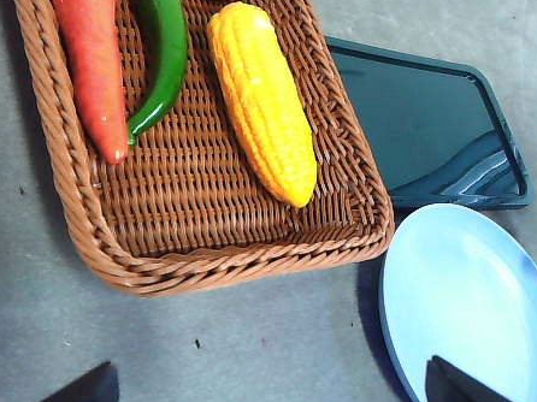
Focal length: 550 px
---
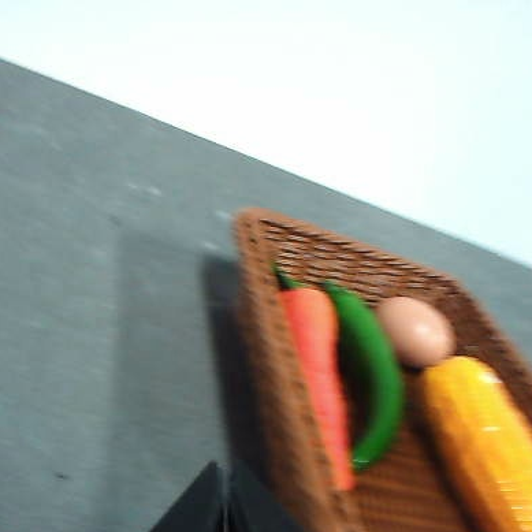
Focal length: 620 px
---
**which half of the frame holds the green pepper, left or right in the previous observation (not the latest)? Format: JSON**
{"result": "left"}

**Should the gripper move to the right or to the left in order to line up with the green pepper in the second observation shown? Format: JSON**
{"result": "right"}

